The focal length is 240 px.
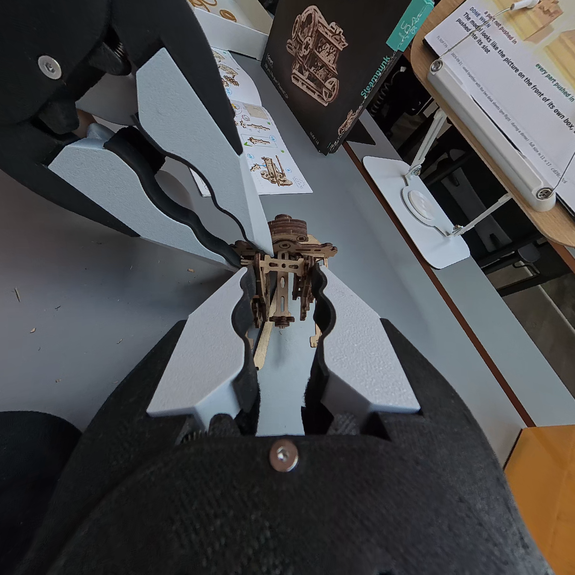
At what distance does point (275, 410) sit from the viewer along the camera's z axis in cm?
17.1

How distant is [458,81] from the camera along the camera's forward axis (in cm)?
27.2

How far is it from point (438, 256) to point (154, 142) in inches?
15.92

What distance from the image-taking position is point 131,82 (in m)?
0.101

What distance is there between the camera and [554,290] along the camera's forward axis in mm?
3169

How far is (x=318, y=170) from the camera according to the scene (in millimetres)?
332

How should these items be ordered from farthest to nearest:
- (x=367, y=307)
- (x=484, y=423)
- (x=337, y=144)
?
(x=337, y=144)
(x=484, y=423)
(x=367, y=307)

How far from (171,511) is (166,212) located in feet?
0.369

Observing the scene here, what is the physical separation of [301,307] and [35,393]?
5.86 inches

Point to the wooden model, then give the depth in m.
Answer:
[281, 280], 0.163 m

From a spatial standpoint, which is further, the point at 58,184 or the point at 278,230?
the point at 278,230

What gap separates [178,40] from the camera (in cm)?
8.1

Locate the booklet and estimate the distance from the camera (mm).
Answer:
[267,149], 299 mm

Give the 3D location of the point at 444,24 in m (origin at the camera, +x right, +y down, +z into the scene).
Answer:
(0.185, -0.309, 0.283)

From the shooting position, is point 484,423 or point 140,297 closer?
point 140,297

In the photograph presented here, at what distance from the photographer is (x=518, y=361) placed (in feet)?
1.174

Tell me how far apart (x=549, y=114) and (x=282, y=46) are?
33.6 cm

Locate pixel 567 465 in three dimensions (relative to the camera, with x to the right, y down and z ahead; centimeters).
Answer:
(24.6, 15.6, 21.2)

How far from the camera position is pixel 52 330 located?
13.5 centimetres
